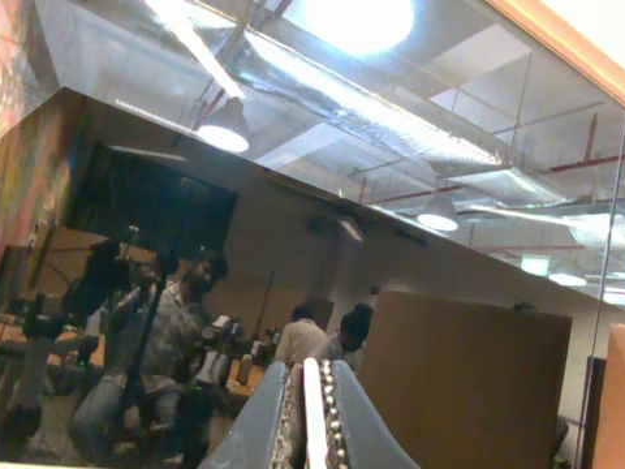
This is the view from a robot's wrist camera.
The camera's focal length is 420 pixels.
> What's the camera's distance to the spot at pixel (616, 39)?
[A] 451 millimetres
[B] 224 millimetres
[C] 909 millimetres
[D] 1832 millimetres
C
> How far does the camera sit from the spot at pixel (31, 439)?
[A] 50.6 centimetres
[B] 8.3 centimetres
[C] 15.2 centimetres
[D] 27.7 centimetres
A
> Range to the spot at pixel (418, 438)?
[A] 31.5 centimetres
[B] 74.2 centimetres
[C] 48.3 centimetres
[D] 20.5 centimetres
B
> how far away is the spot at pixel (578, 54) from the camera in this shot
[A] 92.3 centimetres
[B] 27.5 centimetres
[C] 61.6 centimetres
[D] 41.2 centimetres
A
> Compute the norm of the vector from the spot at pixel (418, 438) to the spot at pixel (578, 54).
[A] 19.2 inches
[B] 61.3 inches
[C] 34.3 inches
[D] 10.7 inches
C
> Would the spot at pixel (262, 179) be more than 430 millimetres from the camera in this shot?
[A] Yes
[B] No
A
